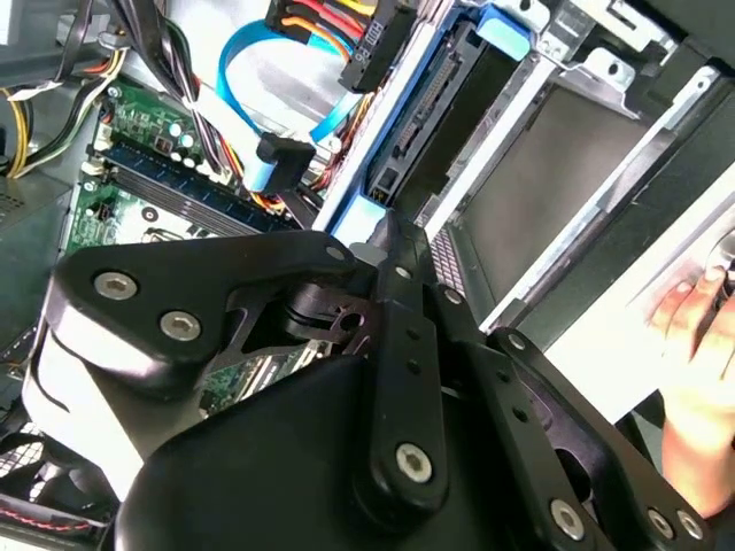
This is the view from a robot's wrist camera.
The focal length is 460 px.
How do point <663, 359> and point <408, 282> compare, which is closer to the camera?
point <408, 282>
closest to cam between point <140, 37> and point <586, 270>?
point <586, 270>
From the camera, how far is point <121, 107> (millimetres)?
292 mm
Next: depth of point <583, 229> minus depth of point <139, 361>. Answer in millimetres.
97 mm
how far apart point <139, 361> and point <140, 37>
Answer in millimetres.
182 mm
